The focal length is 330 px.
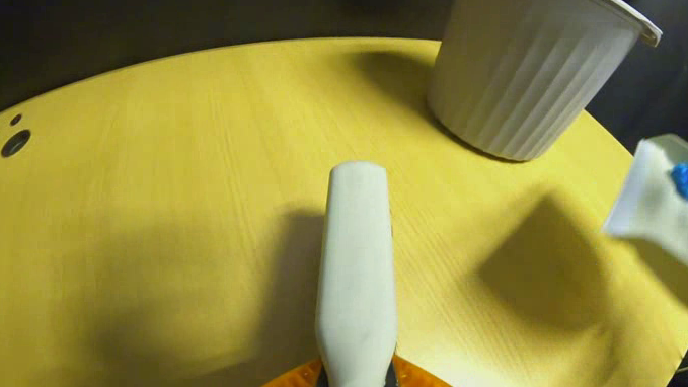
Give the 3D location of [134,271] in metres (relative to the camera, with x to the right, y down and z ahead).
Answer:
(-0.125, 0.049, 0.158)

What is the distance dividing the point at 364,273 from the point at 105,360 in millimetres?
157

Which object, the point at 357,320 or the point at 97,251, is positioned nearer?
the point at 357,320

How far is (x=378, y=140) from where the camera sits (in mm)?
248

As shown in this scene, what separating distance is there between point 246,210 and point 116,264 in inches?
3.72

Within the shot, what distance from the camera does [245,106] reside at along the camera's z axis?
0.844 ft

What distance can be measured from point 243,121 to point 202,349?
0.624 ft

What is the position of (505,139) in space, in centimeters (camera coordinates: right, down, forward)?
(12.9, -5.2, 23.7)

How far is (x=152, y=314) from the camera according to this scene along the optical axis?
0.144m

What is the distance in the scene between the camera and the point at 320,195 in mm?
206

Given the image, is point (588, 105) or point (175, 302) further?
point (588, 105)

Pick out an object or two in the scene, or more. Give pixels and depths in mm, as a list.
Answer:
- broom (354,269): 128 mm

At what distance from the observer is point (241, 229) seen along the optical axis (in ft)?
0.612

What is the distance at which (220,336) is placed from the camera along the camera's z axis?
14.2 cm

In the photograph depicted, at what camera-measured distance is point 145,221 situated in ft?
0.599

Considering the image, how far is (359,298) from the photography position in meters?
0.120

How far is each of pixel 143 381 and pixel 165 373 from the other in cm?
1.6

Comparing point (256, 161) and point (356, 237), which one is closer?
point (356, 237)
